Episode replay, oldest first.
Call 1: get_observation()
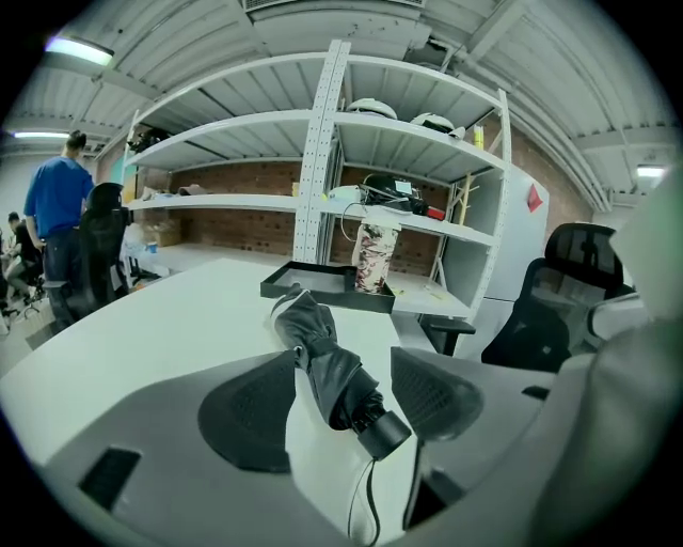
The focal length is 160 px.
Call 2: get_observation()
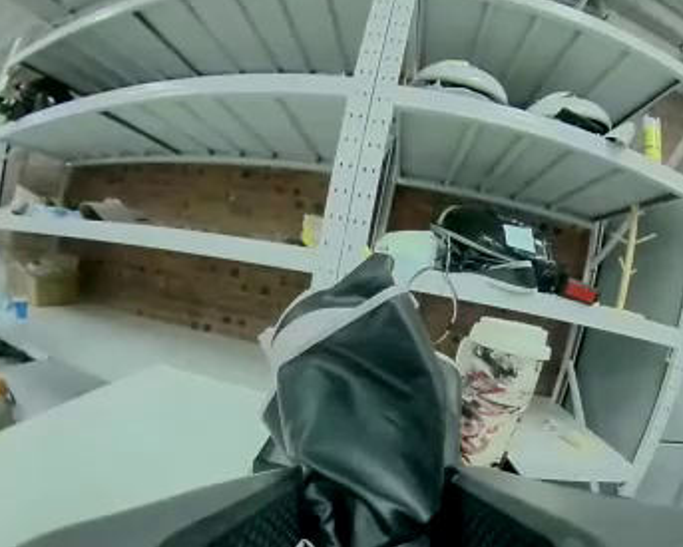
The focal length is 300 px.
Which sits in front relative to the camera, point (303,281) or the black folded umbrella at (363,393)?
The black folded umbrella at (363,393).
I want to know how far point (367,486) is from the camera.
~0.076 m.
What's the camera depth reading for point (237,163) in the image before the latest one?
~1.158 m.
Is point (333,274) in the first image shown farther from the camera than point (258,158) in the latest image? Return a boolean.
False
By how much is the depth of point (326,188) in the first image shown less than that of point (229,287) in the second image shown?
0.268 m.
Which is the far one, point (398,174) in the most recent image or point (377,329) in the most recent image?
Point (398,174) in the most recent image.
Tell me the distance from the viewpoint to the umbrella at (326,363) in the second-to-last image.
~0.145 m.
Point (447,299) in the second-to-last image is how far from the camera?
~0.889 m.
